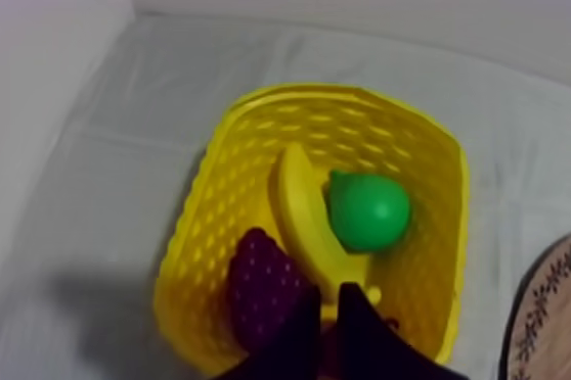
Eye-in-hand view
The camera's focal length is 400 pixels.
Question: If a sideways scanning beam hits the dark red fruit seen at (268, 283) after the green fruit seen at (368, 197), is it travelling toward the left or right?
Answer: left

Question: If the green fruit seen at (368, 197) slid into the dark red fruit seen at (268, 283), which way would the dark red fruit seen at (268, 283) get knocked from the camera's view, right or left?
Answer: left

